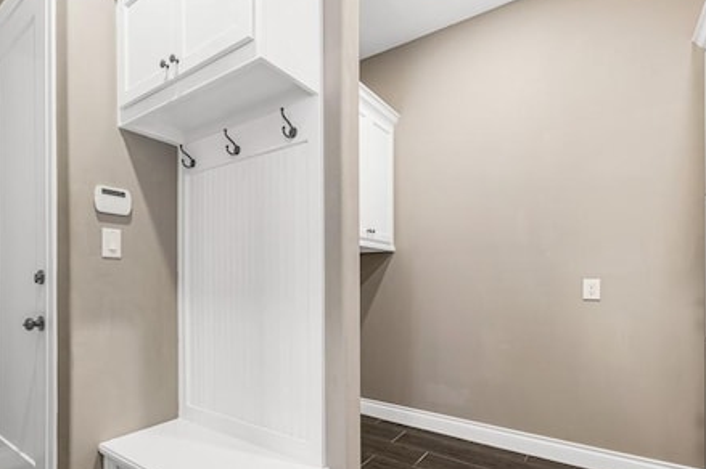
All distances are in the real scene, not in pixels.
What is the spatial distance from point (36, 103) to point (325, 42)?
4.23ft

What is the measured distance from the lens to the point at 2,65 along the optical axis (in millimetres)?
1966

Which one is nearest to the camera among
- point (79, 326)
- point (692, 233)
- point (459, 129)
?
point (79, 326)

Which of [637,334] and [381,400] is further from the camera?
[381,400]

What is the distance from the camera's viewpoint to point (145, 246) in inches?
67.4

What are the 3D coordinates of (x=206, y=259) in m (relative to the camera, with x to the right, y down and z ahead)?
(-0.65, 0.11, 1.78)

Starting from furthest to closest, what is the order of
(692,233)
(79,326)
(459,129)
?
(459,129) > (692,233) > (79,326)

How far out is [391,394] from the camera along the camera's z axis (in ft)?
10.2

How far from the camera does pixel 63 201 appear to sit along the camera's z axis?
58.5 inches

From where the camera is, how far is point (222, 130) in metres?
1.75

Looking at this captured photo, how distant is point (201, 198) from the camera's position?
182cm

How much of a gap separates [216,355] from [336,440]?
65cm

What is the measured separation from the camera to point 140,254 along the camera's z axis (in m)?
1.69

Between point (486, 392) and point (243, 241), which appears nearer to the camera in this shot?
point (243, 241)

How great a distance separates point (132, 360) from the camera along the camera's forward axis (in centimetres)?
162

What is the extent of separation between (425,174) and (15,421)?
2.83 meters

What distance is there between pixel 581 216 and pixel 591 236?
13 cm

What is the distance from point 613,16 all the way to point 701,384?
1995 mm

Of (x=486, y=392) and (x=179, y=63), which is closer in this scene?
(x=179, y=63)

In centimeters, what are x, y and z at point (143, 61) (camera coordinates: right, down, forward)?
(-82, -66, 158)

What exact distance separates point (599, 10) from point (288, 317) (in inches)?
98.8

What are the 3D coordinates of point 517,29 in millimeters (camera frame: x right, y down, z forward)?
(984, -1263, 2923)

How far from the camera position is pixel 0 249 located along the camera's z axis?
6.11 ft
